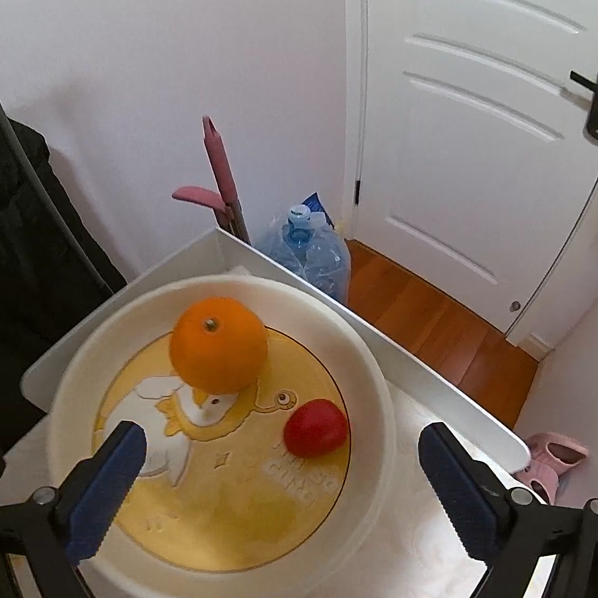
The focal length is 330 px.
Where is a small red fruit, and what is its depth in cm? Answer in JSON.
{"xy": [313, 428], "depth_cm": 15.9}
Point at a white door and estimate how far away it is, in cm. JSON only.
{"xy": [480, 146], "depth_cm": 67.4}
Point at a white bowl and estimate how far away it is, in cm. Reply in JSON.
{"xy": [364, 353], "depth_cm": 17.4}
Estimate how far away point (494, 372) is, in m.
0.957
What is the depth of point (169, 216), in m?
0.705
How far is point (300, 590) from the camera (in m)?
0.111
